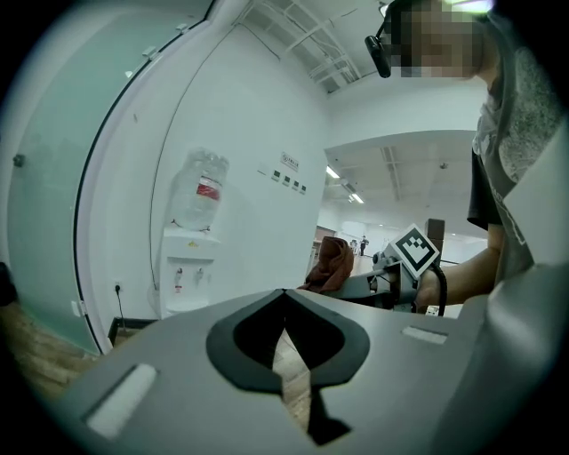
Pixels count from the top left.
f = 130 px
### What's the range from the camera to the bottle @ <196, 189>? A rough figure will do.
~0.59 m

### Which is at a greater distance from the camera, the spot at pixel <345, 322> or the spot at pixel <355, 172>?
the spot at pixel <355, 172>

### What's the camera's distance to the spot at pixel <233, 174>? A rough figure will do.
~0.95 m

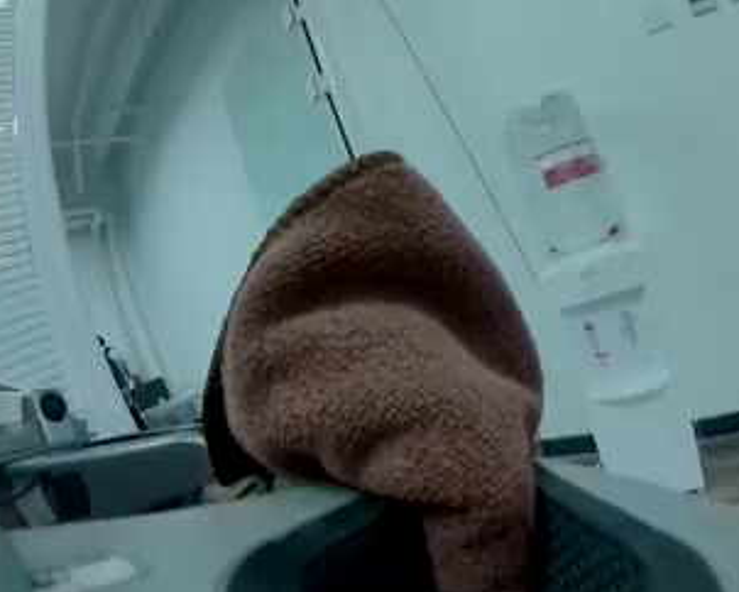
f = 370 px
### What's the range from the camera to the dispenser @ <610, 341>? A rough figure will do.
~0.85 m

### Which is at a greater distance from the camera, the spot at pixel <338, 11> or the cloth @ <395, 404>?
the spot at pixel <338, 11>

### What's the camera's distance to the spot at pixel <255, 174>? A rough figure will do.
~1.93 m

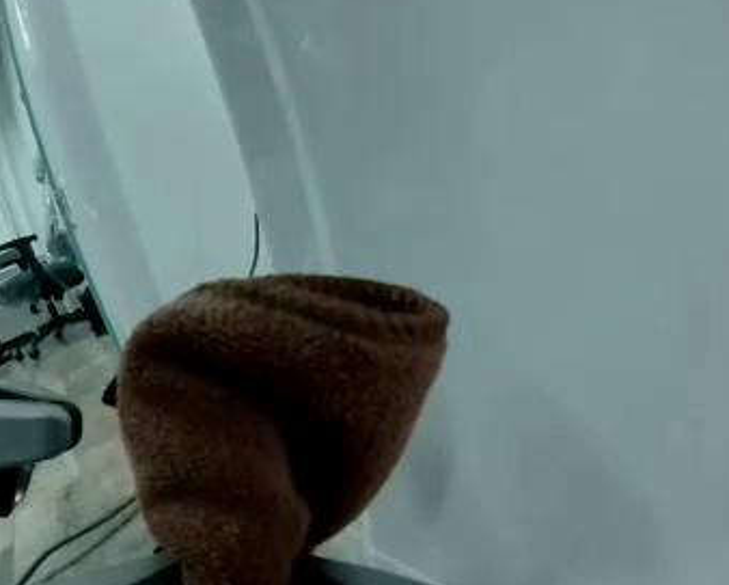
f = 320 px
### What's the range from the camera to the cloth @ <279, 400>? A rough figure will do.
~0.07 m

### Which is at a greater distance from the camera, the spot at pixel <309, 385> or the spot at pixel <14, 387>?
the spot at pixel <14, 387>

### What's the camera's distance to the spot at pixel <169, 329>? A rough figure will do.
~0.06 m

